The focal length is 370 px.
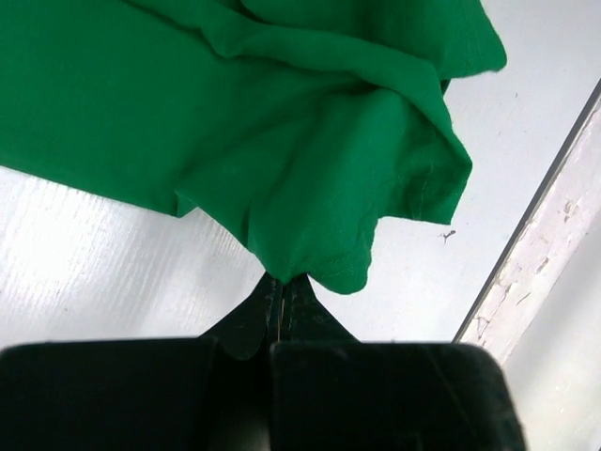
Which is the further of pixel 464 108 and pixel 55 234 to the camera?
pixel 464 108

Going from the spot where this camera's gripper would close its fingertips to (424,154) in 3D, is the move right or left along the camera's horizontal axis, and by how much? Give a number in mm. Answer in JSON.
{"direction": "right", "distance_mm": 58}

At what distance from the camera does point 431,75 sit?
14.3 centimetres

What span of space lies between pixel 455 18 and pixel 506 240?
0.243 metres

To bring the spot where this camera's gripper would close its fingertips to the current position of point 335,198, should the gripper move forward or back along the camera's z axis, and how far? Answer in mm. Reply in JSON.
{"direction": "back", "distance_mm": 20}

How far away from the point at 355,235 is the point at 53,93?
0.143 meters

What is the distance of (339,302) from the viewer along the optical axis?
273mm

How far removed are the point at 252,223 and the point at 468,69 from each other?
0.108m

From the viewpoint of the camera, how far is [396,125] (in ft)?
0.472

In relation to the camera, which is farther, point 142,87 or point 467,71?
point 142,87

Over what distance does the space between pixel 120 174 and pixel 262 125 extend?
7.5 centimetres

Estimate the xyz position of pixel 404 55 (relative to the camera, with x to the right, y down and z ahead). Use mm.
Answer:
(40, -69, 143)

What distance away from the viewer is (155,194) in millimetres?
190

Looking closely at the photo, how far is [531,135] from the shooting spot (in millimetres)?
297

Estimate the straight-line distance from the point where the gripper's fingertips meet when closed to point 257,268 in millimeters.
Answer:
91

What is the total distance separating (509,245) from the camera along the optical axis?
33.2 centimetres

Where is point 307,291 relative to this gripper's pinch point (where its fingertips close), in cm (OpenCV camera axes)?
(0.7, 0.2, -3.8)

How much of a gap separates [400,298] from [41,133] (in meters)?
0.257

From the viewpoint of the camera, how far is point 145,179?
0.609 feet

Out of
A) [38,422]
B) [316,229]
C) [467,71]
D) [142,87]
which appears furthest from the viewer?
[142,87]

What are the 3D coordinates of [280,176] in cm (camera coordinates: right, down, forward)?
(-0.9, -2.1, 14.1)

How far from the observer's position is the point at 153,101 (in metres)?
0.175

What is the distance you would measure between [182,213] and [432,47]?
146 mm

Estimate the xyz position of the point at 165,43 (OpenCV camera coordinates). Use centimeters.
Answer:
(-6.4, -8.7, 17.0)

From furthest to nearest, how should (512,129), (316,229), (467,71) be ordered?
(512,129), (467,71), (316,229)

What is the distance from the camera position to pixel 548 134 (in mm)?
305

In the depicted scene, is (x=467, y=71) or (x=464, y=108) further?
(x=464, y=108)
